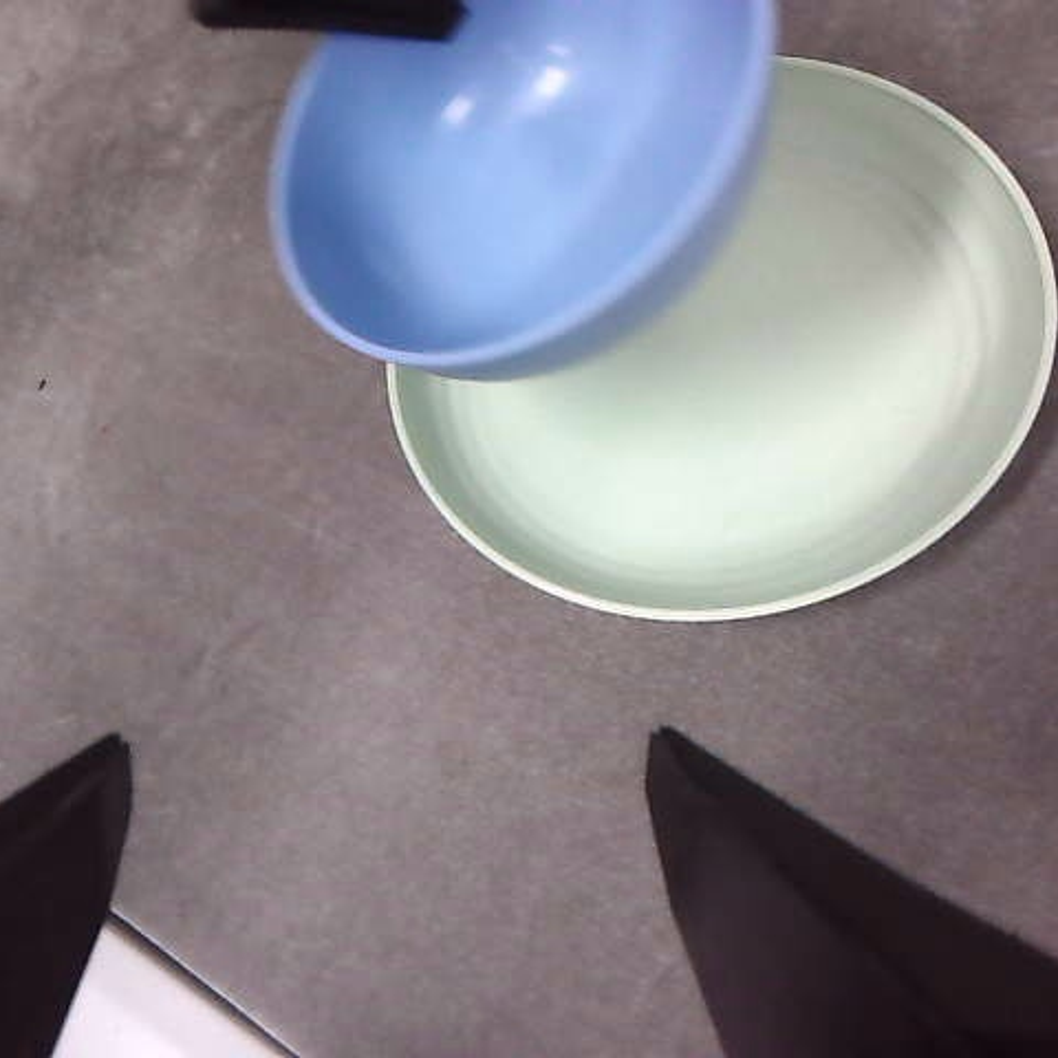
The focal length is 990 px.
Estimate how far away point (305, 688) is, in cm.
33.9
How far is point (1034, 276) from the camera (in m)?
0.28
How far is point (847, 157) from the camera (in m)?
0.34
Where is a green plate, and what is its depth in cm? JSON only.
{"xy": [807, 419], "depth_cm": 31.4}
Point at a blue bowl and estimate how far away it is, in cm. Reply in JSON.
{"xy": [494, 197], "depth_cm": 28.5}
